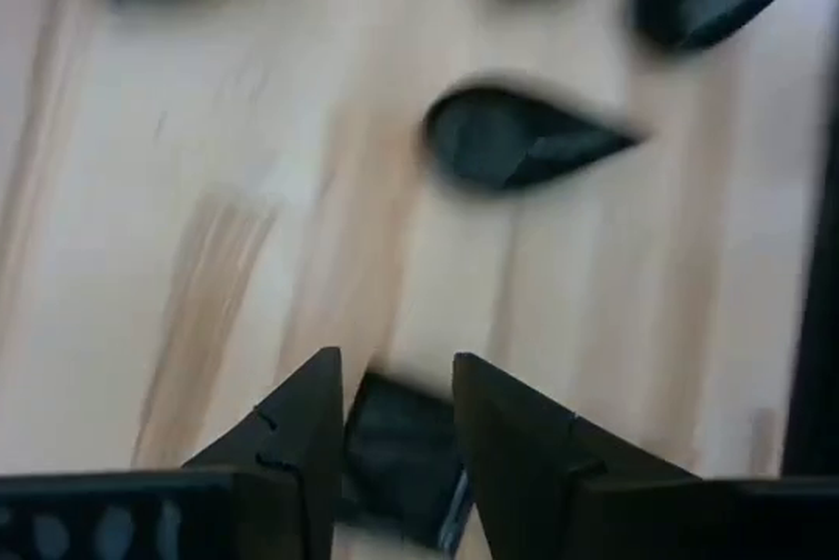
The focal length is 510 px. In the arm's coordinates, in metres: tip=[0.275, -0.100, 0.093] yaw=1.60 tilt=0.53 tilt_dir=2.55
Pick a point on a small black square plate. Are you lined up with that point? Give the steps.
Small black square plate: at (404, 490)
Going straight down, the gripper lands at: (311, 351)
Error right in the picture ≈ 0.035 m
Error up in the picture ≈ -0.054 m
Picture right, in the arm's axes = (cos(yaw), sin(yaw)) = (cos(1.60), sin(1.60)) = (-0.029, 1.000)
Picture up, in the arm's axes = (-sin(yaw), cos(yaw)) = (-1.000, -0.029)
Move = error right × picture right + error up × picture up = 0.035 × (-0.029, 1.000) + (-0.054) × (-1.000, -0.029) = (0.053, 0.037) m
Target = tip + move = (0.275, -0.100) + (0.053, 0.037) = (0.328, -0.063) m
Distance to move = √(0.053² + 0.037²) = 0.065 m
Lined up (within 0.02 m)? 0.065 ≥ 0.02, so no
